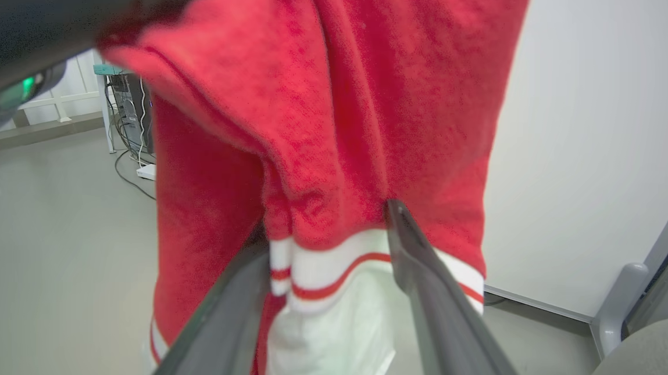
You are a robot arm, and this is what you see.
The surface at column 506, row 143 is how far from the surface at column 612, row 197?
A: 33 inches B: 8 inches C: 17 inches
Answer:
B: 8 inches
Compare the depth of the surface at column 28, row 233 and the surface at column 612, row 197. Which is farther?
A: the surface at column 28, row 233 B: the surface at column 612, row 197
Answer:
A: the surface at column 28, row 233
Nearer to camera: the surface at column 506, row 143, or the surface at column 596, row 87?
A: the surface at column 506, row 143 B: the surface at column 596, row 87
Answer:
B: the surface at column 596, row 87
